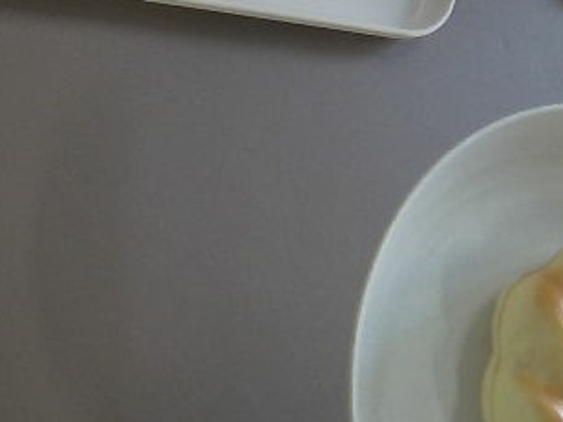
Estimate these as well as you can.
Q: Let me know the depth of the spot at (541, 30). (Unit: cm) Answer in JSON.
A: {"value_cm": 48.6}
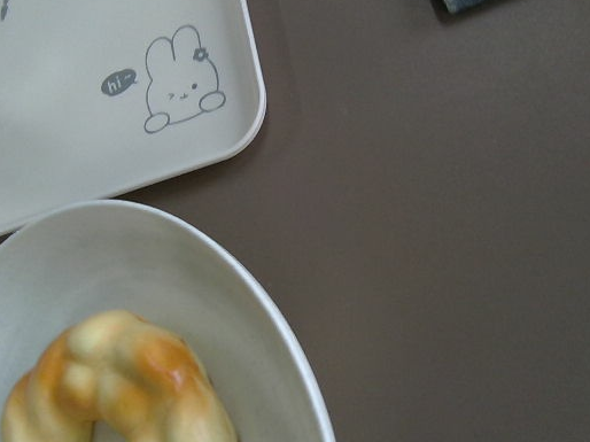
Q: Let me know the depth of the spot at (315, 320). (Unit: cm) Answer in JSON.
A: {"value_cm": 29.5}
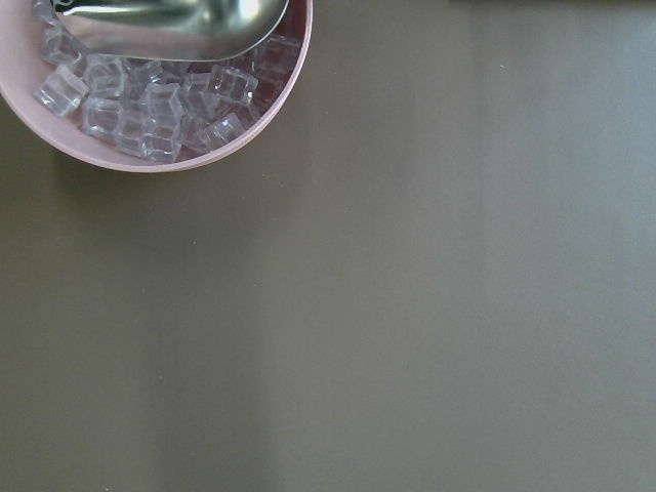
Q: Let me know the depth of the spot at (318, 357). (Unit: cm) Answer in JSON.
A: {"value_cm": 37.3}
